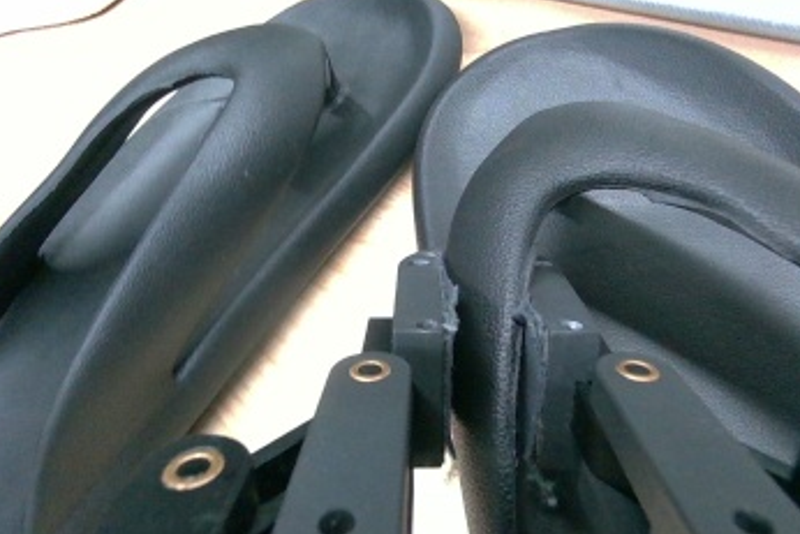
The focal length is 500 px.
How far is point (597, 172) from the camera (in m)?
0.100
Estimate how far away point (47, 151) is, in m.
0.266
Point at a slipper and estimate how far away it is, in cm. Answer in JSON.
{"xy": [130, 287], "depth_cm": 12.4}
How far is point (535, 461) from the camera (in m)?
0.081
